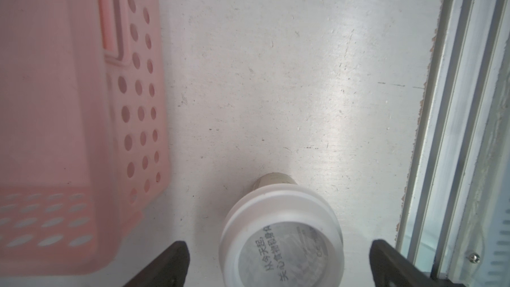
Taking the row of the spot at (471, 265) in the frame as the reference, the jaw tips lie above it.
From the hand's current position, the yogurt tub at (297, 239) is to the right.
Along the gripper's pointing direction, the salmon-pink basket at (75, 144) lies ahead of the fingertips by 7.4 centimeters.
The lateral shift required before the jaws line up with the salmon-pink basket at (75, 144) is 15.9 centimeters to the left.
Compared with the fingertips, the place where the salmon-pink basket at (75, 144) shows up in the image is higher.
